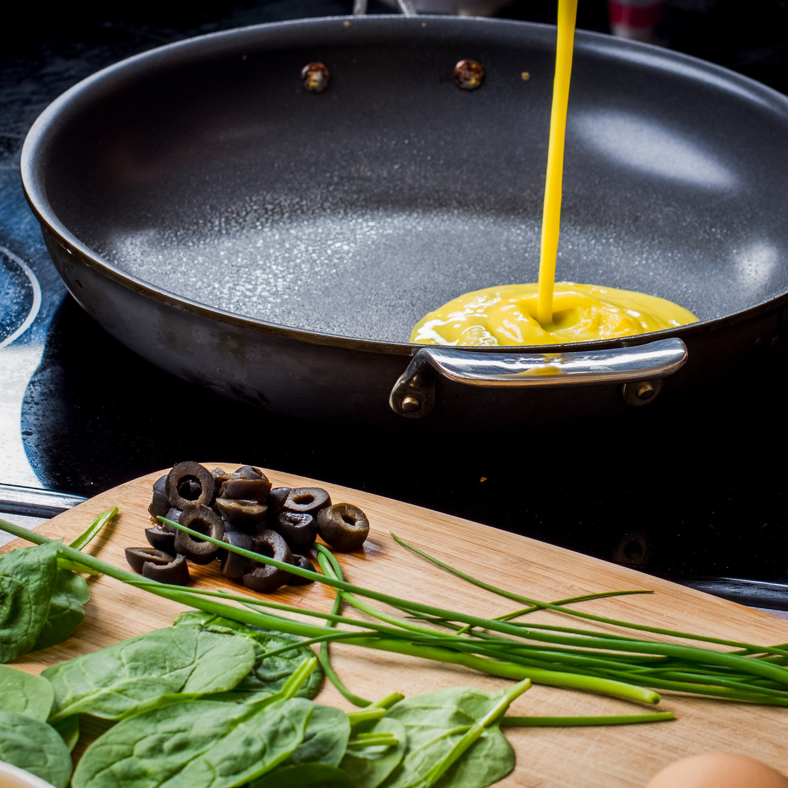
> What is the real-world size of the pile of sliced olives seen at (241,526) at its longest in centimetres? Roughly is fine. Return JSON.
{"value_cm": 6}
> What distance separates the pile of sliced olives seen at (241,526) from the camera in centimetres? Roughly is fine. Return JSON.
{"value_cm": 43}
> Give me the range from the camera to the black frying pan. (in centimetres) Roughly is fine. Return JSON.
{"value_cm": 64}
